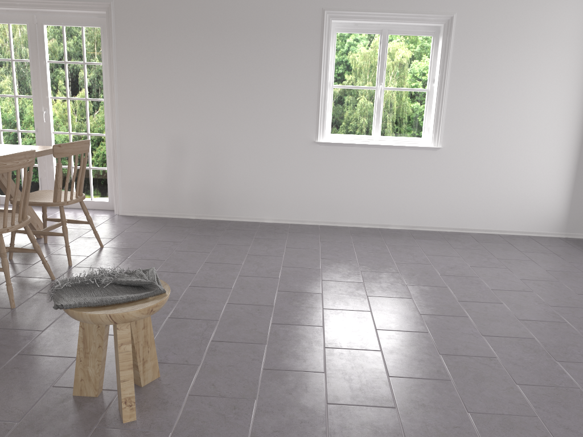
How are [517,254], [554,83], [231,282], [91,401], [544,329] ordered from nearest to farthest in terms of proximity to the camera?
[91,401]
[544,329]
[231,282]
[517,254]
[554,83]

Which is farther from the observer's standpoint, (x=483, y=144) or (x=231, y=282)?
(x=483, y=144)

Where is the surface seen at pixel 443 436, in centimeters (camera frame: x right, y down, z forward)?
(60, 87, 201)

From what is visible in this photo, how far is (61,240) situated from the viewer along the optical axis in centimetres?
434

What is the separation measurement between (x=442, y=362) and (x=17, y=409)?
1963 millimetres

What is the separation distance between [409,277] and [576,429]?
1.78 meters

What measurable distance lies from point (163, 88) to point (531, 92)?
11.7 feet

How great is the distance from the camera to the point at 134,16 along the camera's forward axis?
190 inches

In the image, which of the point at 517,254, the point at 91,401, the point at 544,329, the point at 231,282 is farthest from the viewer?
the point at 517,254

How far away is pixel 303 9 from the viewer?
4744mm

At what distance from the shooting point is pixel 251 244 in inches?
176

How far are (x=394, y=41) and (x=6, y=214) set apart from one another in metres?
3.77

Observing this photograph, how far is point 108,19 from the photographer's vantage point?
16.0 feet

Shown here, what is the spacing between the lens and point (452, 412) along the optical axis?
2.17 m

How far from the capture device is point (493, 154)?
16.4 feet

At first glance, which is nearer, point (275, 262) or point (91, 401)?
point (91, 401)

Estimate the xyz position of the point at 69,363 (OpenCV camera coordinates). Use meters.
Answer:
(-1.07, 0.70, 2.42)

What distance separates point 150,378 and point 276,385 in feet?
1.88

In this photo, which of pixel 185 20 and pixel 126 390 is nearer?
pixel 126 390

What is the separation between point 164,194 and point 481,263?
10.3 feet

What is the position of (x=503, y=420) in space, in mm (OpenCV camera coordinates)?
(891, 853, 2127)

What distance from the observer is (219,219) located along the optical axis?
5.26 m

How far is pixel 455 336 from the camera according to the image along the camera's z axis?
2881 mm
